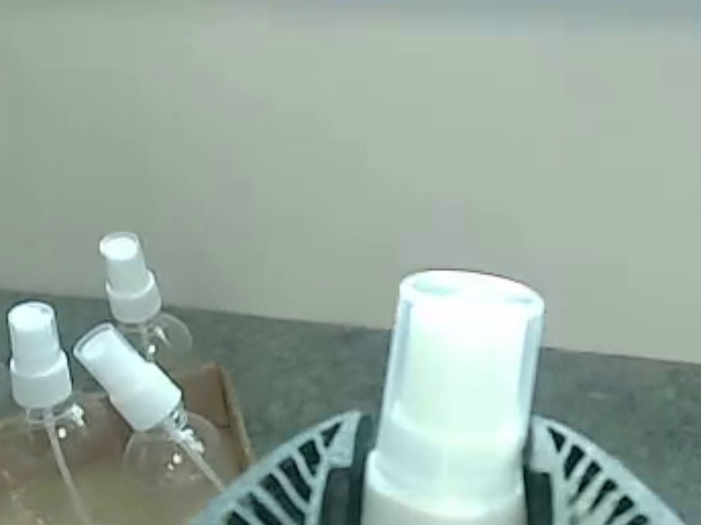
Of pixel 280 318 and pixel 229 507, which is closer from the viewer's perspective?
pixel 229 507

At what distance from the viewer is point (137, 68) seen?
0.572 m

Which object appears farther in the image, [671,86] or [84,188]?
[84,188]

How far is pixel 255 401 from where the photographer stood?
1.837 ft

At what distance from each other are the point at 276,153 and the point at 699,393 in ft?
0.941

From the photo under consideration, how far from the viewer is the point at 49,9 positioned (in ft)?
1.879

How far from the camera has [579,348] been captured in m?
0.551

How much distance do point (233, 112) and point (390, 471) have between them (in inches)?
18.25

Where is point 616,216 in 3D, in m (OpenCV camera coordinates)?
(0.148, -0.026, 0.498)

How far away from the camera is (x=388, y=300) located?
0.592m

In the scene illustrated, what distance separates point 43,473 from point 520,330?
0.461 m

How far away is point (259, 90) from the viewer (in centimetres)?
54.7

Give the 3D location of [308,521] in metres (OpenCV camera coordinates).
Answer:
(-0.005, 0.030, 0.108)

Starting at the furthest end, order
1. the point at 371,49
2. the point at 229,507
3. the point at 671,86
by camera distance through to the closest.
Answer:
the point at 371,49
the point at 671,86
the point at 229,507

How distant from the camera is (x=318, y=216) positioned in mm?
579

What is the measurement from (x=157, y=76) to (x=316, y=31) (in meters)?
0.113

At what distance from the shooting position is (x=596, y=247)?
1.683 feet
